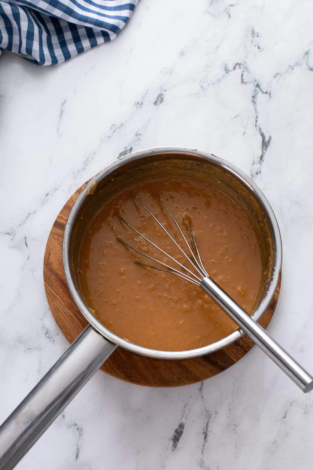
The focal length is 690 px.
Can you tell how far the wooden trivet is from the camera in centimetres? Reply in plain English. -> Measured from the camera, the wooden trivet is 62.6 cm away.
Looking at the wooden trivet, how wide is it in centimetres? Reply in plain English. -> The wooden trivet measures 18.2 cm across.
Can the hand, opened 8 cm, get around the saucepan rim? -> No.
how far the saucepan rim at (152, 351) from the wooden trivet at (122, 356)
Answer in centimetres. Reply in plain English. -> A string stretched from the saucepan rim at (152, 351) to the wooden trivet at (122, 356) would measure 7.7 cm.
